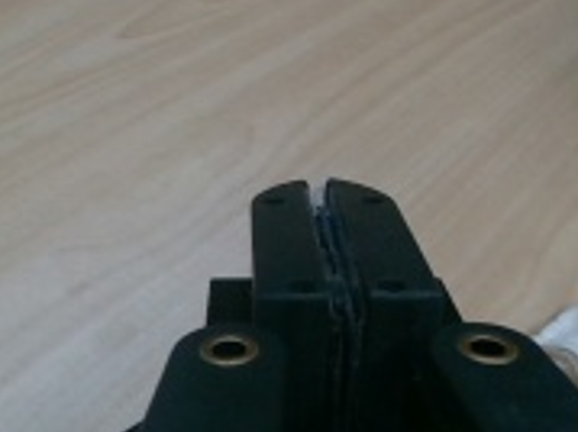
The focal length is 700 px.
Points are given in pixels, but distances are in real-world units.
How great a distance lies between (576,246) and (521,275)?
0.083ft

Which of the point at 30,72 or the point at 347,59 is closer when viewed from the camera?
the point at 30,72

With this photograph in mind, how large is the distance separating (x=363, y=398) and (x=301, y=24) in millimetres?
214

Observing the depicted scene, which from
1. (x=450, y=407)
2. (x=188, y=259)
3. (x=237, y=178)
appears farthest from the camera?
(x=237, y=178)

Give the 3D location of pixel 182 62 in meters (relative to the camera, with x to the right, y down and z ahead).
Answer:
(-0.038, -0.054, 0.249)

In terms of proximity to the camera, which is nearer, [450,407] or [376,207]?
[450,407]

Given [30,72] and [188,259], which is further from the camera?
[30,72]

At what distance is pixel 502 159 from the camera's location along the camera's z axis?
0.25 meters

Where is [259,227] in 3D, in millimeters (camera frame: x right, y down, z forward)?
(-4, 2, 100)

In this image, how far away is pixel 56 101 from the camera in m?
0.23

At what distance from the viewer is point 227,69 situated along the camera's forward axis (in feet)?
0.83

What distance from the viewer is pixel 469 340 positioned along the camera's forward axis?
7.7 cm

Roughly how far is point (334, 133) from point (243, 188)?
0.137 ft

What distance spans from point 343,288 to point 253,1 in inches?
8.29

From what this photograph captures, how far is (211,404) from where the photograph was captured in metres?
0.07

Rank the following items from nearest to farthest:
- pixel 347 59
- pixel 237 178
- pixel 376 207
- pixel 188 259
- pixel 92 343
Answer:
1. pixel 376 207
2. pixel 92 343
3. pixel 188 259
4. pixel 237 178
5. pixel 347 59

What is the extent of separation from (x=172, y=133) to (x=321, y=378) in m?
0.16

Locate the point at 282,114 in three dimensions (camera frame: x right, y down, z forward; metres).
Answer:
(-0.002, -0.035, 0.242)

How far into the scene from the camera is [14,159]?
0.21 meters

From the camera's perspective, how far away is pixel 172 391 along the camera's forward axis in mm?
69

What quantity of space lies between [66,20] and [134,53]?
0.03 m

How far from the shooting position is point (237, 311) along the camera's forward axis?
0.10 m

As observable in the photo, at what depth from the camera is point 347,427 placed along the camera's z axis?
87 millimetres
